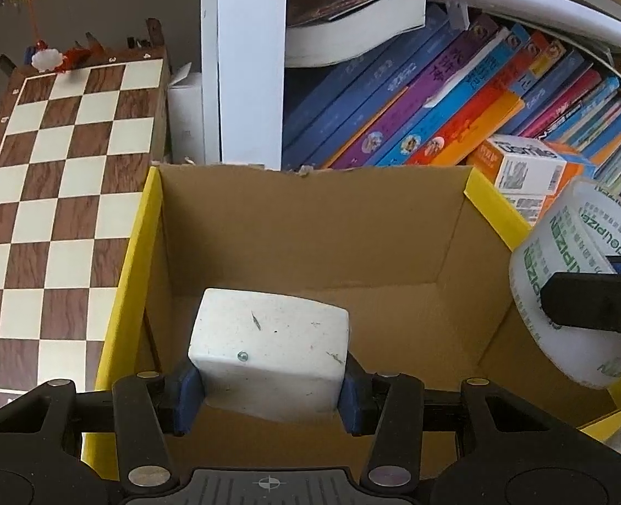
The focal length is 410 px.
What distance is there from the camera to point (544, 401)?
0.214m

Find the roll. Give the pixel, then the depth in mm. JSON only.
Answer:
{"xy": [550, 263], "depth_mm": 133}

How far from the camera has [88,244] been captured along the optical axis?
221 millimetres

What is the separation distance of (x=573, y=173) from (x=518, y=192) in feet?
0.254

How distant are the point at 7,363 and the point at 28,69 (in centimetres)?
25.1

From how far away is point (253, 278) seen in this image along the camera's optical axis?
32.2 cm

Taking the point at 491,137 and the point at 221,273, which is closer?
the point at 221,273

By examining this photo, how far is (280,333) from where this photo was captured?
129mm

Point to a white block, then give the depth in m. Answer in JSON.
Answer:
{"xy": [270, 352], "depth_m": 0.124}

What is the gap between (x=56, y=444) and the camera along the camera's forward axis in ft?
0.196

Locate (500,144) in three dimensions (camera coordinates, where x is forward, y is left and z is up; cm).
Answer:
(34.7, -18.0, 10.0)

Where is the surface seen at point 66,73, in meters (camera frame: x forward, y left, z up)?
(0.270, 0.196, 0.149)

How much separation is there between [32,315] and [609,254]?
0.920 feet

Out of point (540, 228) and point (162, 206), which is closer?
point (540, 228)

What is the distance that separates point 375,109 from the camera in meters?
0.352

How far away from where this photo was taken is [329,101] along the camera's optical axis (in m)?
0.343

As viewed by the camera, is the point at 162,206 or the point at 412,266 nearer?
the point at 162,206

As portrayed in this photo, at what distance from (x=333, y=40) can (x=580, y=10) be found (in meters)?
0.195

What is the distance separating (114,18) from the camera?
0.419 metres

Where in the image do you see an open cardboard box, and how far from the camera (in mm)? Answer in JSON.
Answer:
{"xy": [314, 239], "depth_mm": 309}

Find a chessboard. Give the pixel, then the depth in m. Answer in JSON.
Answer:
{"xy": [61, 218], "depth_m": 0.224}
